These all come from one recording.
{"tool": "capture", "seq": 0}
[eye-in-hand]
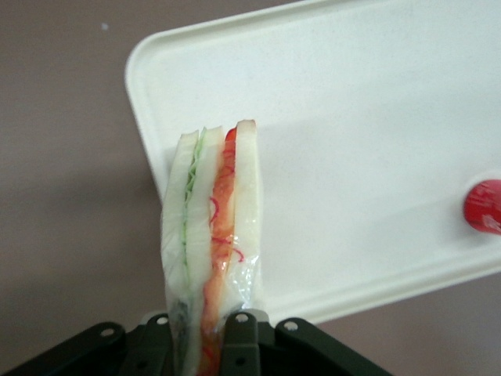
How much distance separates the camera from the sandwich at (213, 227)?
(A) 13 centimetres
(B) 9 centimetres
A
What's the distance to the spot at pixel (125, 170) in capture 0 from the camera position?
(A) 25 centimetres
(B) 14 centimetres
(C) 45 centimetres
A
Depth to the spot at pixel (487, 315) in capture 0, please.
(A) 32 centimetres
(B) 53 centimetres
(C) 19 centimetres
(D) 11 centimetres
A
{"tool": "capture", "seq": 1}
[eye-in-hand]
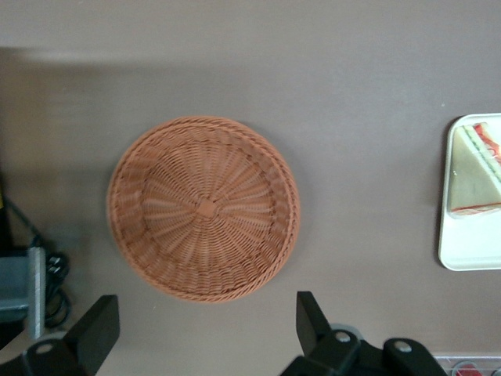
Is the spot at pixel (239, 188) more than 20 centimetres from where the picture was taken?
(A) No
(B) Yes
B
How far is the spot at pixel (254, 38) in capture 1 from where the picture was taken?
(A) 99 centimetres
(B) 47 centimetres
B
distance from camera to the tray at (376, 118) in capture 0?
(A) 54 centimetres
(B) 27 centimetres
B
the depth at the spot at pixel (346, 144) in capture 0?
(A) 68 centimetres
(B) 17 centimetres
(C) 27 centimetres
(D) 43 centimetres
C
